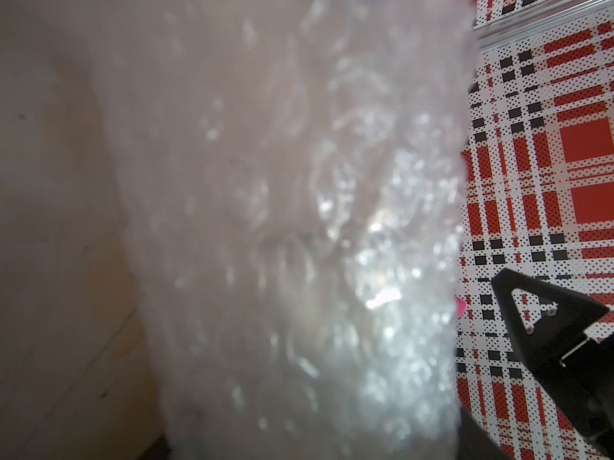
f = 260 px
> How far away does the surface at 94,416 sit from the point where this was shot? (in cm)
About 7.2 cm from the camera.
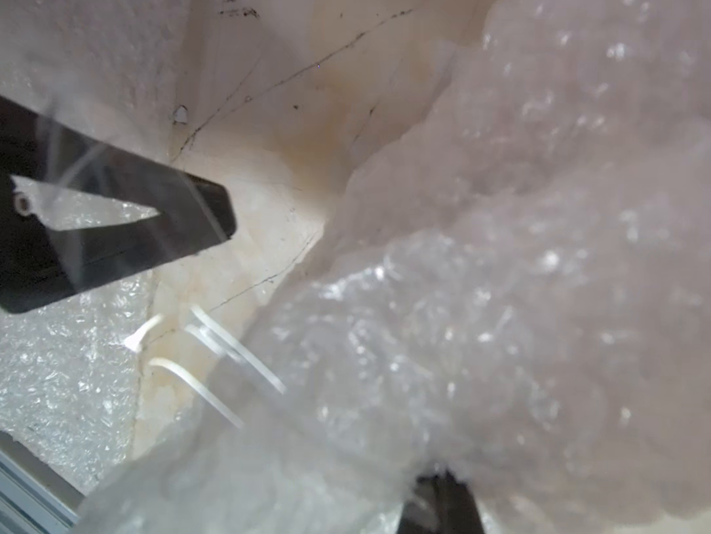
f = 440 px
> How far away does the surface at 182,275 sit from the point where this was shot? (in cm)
About 20.3 cm from the camera.
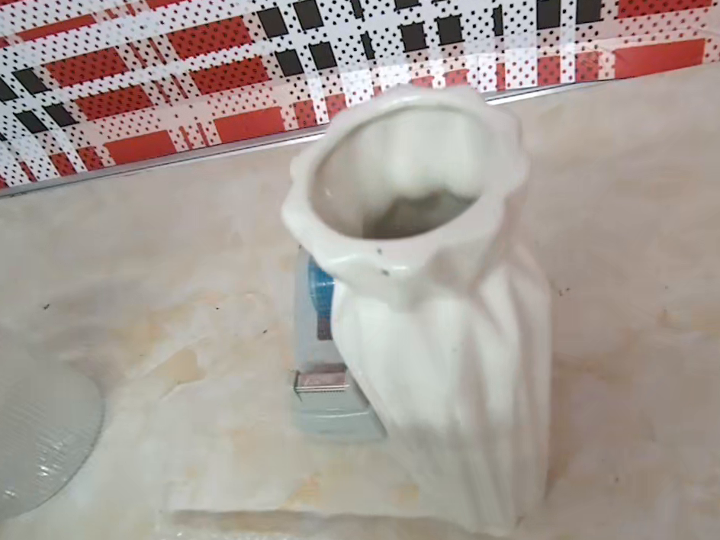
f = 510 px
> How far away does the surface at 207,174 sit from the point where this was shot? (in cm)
About 49.2 cm from the camera.
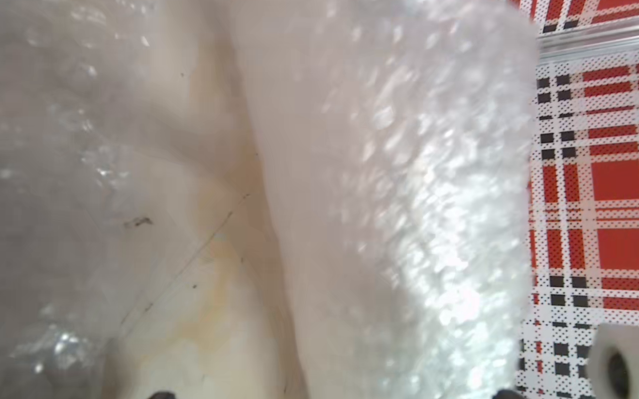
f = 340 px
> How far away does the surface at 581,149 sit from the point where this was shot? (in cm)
About 63.1 cm from the camera.
